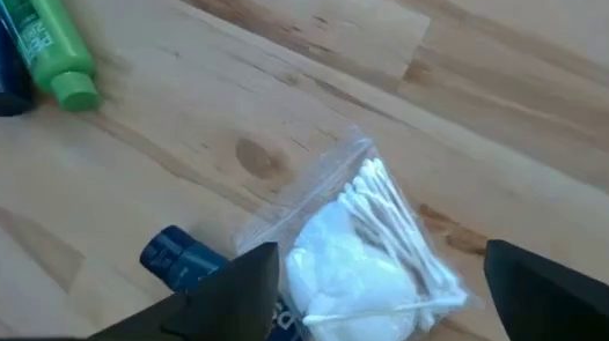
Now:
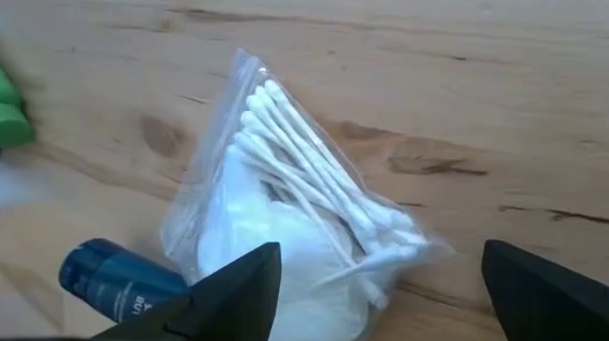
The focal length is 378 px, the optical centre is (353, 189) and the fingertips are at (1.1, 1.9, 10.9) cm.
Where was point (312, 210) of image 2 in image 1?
[396, 259]
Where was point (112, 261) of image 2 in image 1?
[190, 250]
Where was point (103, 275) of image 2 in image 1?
[185, 260]
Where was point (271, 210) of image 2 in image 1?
[368, 253]
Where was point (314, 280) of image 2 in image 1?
[395, 305]
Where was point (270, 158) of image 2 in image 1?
[374, 217]
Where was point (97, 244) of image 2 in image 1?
[178, 234]
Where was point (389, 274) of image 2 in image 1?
[445, 312]
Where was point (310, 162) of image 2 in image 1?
[401, 227]
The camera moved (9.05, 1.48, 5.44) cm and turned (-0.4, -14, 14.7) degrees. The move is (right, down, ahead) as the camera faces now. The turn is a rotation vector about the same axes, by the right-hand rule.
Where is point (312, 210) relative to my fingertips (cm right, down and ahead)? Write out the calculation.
In image 1: (396, 259)
Lens distortion: small
Corrected for the turn = (396, 259) rotated by (0.4, 14, -14.7) degrees = (511, 234)
Disparity in x = 511 − 312 = 199 px
Pixels from centre = 511 − 353 = 158 px
Depth = (focal length × move right − pixels from centre × move ahead) / disparity = (378 × 9.05 − 158 × 5.44) / 199 = (3420.9 − 859.52) / 199 = 2561.38 / 199 = 12.9 cm
Right of the camera = (x − centre x) × depth / focal length = (312 − 353) × 12.9 / 378 = -1.4 cm
Down from the camera = (y − centre y) × depth / focal length = (210 − 189) × 12.9 / 378 = 0.7 cm
From the fingertips = (right, down, depth) − fingertips = (-1.4, 0.7, 12.9) − (1.1, 1.9, 10.9) = (-2.5, -1.2, 2.0) cm
Would closing now pinch that exact spot? no
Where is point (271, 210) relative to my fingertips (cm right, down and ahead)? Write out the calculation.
In image 1: (368, 253)
Lens distortion: small
Corrected for the turn = (368, 253) rotated by (0.4, 14, -14.7) degrees = (479, 235)
Disparity in x = 479 − 271 = 208 px
Pixels from centre = 479 − 353 = 126 px
Depth = (focal length × move right − pixels from centre × move ahead) / disparity = (378 × 9.05 − 126 × 5.44) / 208 = (3420.9 − 685.44) / 208 = 2735.46 / 208 = 13.2 cm
Right of the camera = (x − centre x) × depth / focal length = (271 − 353) × 13.2 / 378 = -2.9 cm
Down from the camera = (y − centre y) × depth / focal length = (210 − 189) × 13.2 / 378 = 0.7 cm
From the fingertips = (right, down, depth) − fingertips = (-2.9, 0.7, 13.2) − (1.1, 1.9, 10.9) = (-4.0, -1.2, 2.3) cm
Would closing now pinch that exact spot? no
